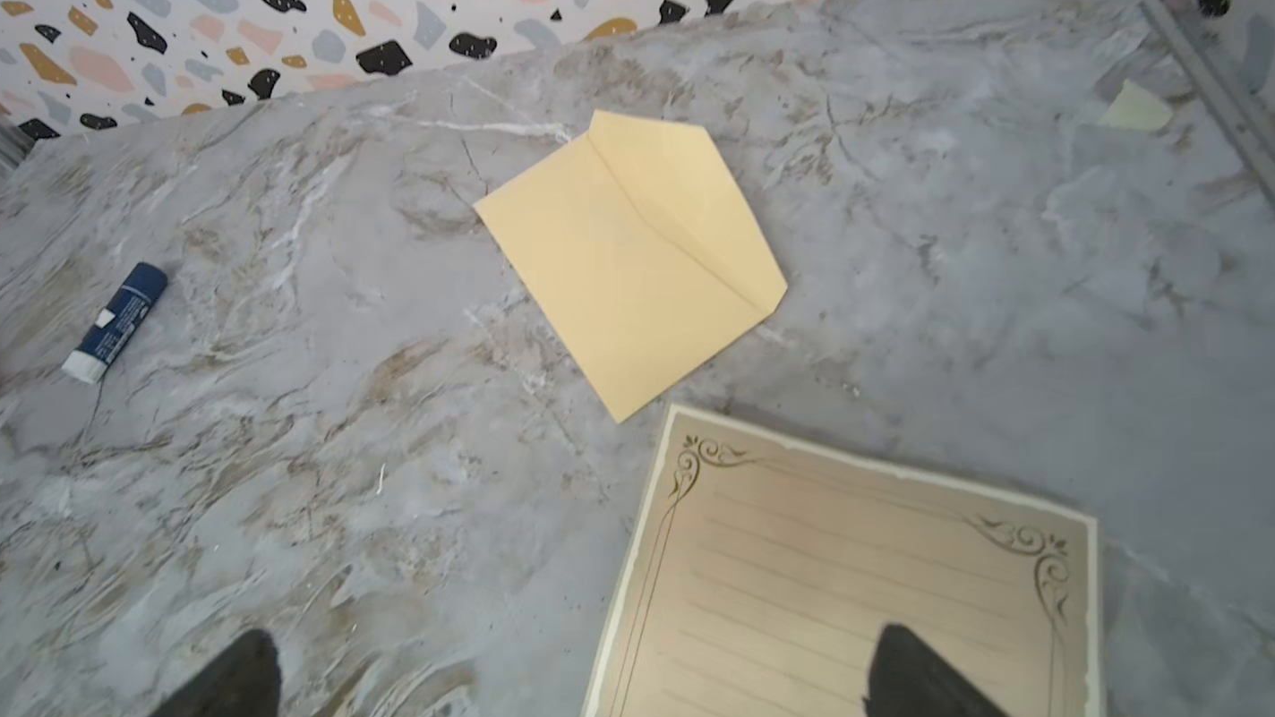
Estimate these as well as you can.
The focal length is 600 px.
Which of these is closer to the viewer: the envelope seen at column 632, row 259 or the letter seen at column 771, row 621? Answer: letter
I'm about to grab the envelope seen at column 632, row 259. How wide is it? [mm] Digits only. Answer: 146
